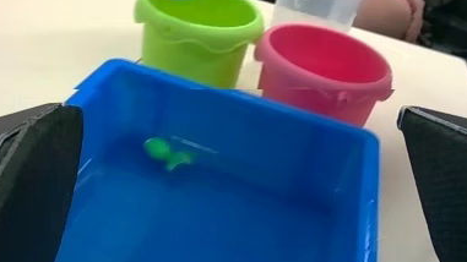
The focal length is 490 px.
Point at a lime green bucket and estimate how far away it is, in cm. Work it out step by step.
Pixel: (197, 36)
Edges: (135, 11), (246, 46)
Span in the image = sqrt((246 - 135)^2 + (46 - 11)^2) = 116 px
Physical span: about 10.4 cm
Depth = focal length * physical span / span in the image = 490 * 10.4 / 116 = 43.9 cm
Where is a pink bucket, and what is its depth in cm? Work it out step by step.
Pixel: (309, 85)
Edges: (255, 50), (391, 92)
Span in the image = sqrt((391 - 255)^2 + (92 - 50)^2) = 142 px
Physical span: about 11.7 cm
Depth = focal length * physical span / span in the image = 490 * 11.7 / 142 = 40.4 cm
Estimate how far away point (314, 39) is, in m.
0.469
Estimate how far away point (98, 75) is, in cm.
34.2
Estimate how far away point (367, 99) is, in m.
0.387
